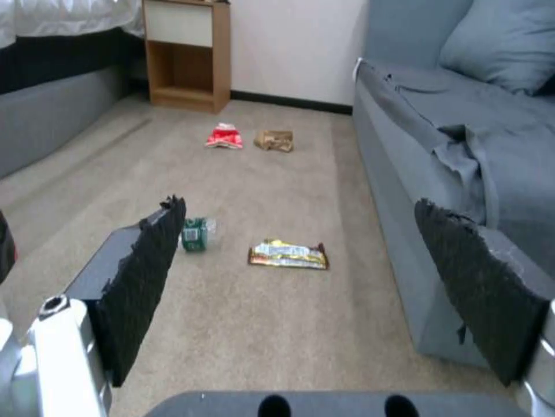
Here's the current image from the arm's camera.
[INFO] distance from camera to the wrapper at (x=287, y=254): 76.0 centimeters.
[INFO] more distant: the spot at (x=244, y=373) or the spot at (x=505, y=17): The spot at (x=505, y=17).
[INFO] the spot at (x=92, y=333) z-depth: 6.6 centimeters.
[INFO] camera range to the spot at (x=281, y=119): 166.6 centimeters.
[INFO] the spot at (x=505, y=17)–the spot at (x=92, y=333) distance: 148.6 centimeters.
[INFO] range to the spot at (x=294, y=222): 88.3 centimeters.
